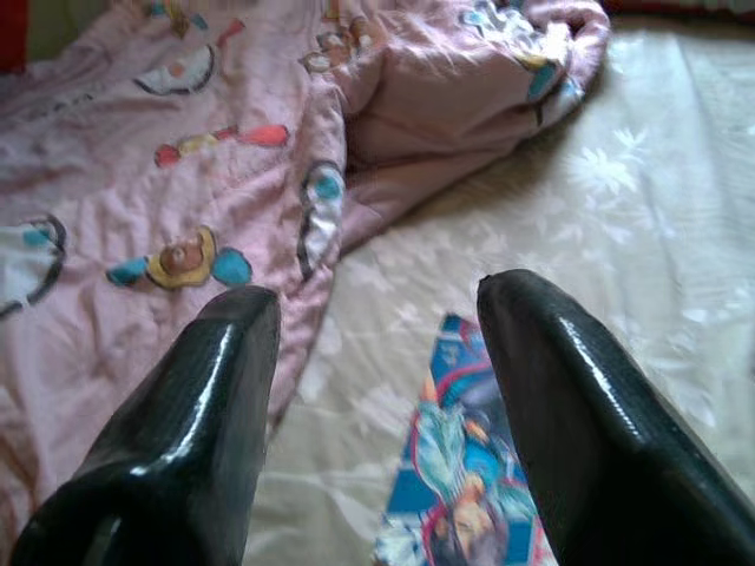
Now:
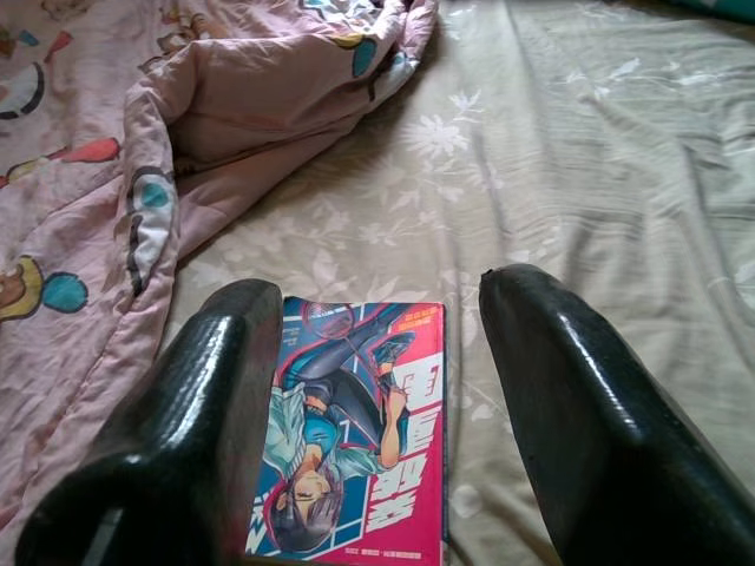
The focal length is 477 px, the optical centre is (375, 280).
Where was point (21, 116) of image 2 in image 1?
[192, 93]
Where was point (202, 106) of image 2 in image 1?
[378, 108]
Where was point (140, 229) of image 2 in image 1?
[312, 219]
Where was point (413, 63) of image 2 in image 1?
[579, 92]
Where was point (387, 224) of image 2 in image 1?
[547, 255]
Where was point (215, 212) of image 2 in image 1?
[373, 214]
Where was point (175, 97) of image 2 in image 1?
[356, 96]
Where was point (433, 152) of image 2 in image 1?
[596, 188]
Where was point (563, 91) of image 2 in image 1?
[743, 143]
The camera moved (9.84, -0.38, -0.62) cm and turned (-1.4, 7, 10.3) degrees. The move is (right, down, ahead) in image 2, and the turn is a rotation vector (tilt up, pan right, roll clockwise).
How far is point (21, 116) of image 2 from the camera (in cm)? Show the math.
Match in image 1: (192, 93)
Lens distortion: small
Corrected for the turn = (192, 93) rotated by (1.4, -7, -10.3) degrees = (85, 111)
Shift in x = 85 - 21 = 64 px
Pixels from centre = 85 - 375 = -290 px
Depth = (focal length · move right - pixels from centre · move ahead) / shift = (477 · 9.84 - (-290) · (-0.62)) / 64 = (4693.68 - 179.8) / 64 = 4513.88 / 64 = 70.5 cm
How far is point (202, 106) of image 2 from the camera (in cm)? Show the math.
Match in image 1: (378, 108)
Lens distortion: small
Corrected for the turn = (378, 108) rotated by (1.4, -7, -10.3) degrees = (287, 100)
Shift in x = 287 - 202 = 85 px
Pixels from centre = 287 - 375 = -88 px
Depth = (focal length · move right - pixels from centre · move ahead) / shift = (477 · 9.84 - (-88) · (-0.62)) / 85 = (4693.68 - 54.56) / 85 = 4639.12 / 85 = 54.6 cm
